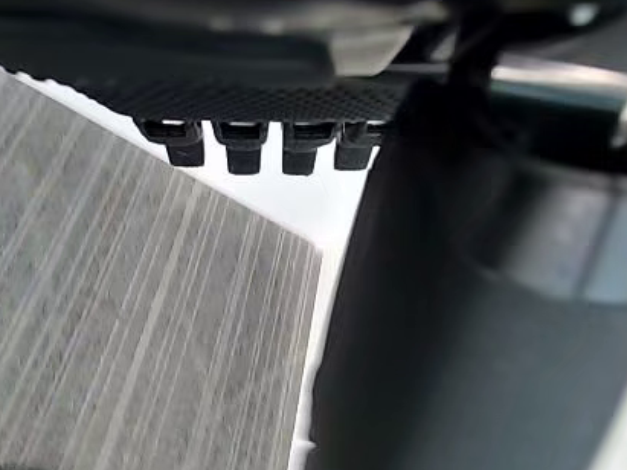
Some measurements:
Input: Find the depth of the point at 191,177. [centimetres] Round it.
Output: roughly 76 centimetres
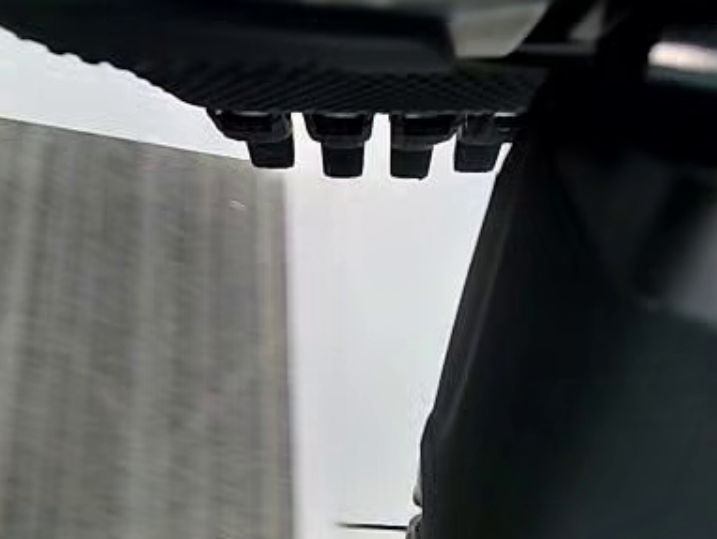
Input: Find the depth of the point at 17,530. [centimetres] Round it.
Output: roughly 50 centimetres
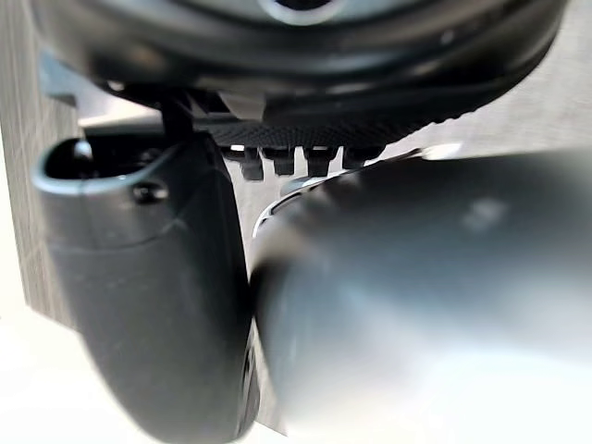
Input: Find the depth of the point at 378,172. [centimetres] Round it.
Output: roughly 9 centimetres
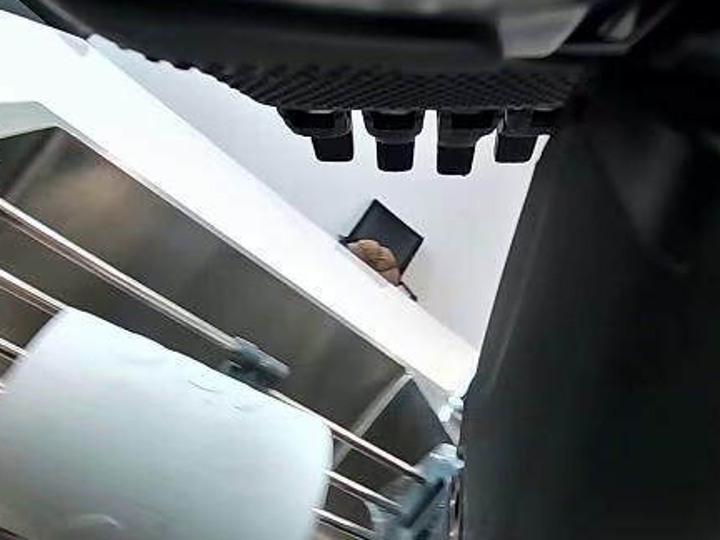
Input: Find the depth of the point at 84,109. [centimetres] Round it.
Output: roughly 57 centimetres
